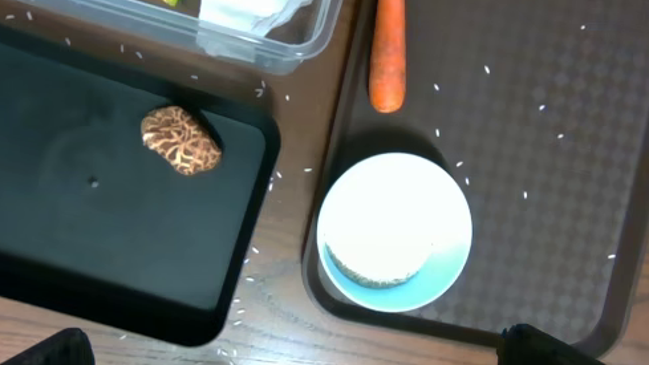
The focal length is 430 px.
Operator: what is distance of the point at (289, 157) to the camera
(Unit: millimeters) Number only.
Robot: 362
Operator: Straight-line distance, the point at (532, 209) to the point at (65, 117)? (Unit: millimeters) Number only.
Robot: 404
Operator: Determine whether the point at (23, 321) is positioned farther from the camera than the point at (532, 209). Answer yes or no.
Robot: no
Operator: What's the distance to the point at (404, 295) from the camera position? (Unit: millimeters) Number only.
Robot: 343
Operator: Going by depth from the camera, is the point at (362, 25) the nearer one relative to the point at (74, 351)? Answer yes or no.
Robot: no
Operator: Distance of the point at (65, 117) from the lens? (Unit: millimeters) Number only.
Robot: 331
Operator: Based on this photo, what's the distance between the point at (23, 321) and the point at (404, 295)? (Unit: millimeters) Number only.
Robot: 307
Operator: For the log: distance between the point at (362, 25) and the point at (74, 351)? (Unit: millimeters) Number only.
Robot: 338
